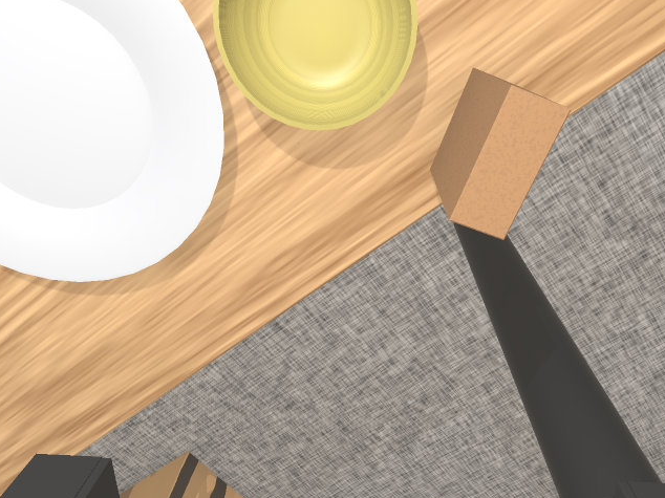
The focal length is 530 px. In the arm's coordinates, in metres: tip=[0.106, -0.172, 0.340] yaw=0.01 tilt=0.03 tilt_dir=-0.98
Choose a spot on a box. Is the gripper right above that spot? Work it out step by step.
Box: at (494, 152)
Going straight down, the gripper lands at: (370, 176)
Error right in the image ≈ 0.054 m
Error up in the image ≈ 0.039 m
Image right, in the arm's axes = (cos(yaw), sin(yaw)) = (cos(0.01), sin(0.01)) = (1.000, 0.010)
Image up, in the arm's axes = (-sin(yaw), cos(yaw)) = (-0.010, 1.000)
Move = error right × image right + error up × image up = 0.054 × (1.000, 0.010) + 0.039 × (-0.010, 1.000) = (0.054, 0.040) m
New position = tip + move = (0.106, -0.172) + (0.054, 0.040) = (0.160, -0.132) m
Distance to move = √(0.054² + 0.040²) = 0.067 m
Lined up (within 0.02 m)? 0.067 ≥ 0.02, so no
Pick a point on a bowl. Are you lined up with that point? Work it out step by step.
Bowl: at (316, 55)
Going straight down, the gripper lands at: (370, 176)
Error right in the image ≈ -0.034 m
Error up in the image ≈ 0.071 m
Image right, in the arm's axes = (cos(yaw), sin(yaw)) = (cos(0.01), sin(0.01)) = (1.000, 0.010)
Image up, in the arm's axes = (-sin(yaw), cos(yaw)) = (-0.010, 1.000)
Move = error right × image right + error up × image up = -0.034 × (1.000, 0.010) + 0.071 × (-0.010, 1.000) = (-0.035, 0.071) m
New position = tip + move = (0.106, -0.172) + (-0.035, 0.071) = (0.071, -0.101) m
Distance to move = √((-0.035)² + 0.071²) = 0.079 m
Lined up (within 0.02 m)? 0.079 ≥ 0.02, so no
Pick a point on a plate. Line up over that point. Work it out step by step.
Plate: at (98, 134)
Going straight down, the gripper lands at: (370, 176)
Error right in the image ≈ -0.170 m
Error up in the image ≈ 0.021 m
Image right, in the arm's axes = (cos(yaw), sin(yaw)) = (cos(0.01), sin(0.01)) = (1.000, 0.010)
Image up, in the arm's axes = (-sin(yaw), cos(yaw)) = (-0.010, 1.000)
Move = error right × image right + error up × image up = -0.170 × (1.000, 0.010) + 0.021 × (-0.010, 1.000) = (-0.170, 0.019) m
New position = tip + move = (0.106, -0.172) + (-0.170, 0.019) = (-0.064, -0.153) m
Distance to move = √((-0.170)² + 0.019²) = 0.171 m
Already lined up (within 0.02 m)? 0.171 ≥ 0.02, so no
